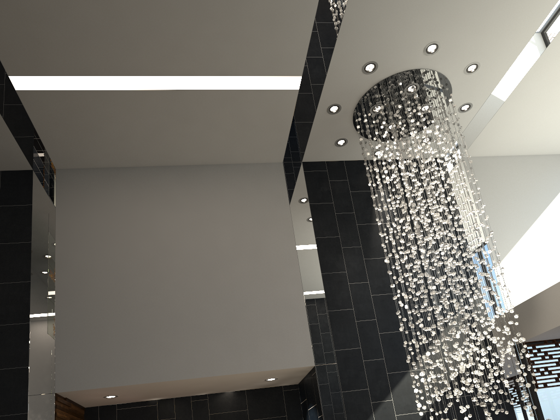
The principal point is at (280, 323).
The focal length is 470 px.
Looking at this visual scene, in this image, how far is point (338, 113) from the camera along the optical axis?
20.5ft

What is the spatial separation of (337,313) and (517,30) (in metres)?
3.88

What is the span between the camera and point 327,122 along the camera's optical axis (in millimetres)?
6386

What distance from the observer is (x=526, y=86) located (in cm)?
623

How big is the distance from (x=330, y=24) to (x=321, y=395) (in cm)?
422

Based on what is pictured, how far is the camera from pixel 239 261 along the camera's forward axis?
21.3 feet

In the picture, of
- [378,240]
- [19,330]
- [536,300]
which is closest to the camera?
[19,330]

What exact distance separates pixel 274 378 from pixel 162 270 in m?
2.12

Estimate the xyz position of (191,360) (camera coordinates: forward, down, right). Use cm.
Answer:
(598, 47, -112)

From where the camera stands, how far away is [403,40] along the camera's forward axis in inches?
208

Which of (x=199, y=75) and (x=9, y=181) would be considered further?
(x=9, y=181)

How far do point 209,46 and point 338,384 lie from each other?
4.19 m

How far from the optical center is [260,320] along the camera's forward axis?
627cm

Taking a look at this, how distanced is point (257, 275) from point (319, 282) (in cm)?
86

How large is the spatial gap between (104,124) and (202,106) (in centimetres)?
125

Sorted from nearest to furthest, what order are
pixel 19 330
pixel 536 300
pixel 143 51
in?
pixel 143 51 → pixel 19 330 → pixel 536 300

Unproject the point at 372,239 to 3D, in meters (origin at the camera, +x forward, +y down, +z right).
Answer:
(6.88, -1.22, 1.34)

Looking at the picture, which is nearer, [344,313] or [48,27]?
[48,27]

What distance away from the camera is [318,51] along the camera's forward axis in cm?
525

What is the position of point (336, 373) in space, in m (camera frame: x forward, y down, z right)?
(6.19, 0.66, 0.74)

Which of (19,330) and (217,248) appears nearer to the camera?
(19,330)

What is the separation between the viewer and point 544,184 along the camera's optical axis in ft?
25.0

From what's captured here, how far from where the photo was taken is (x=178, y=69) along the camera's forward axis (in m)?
5.23
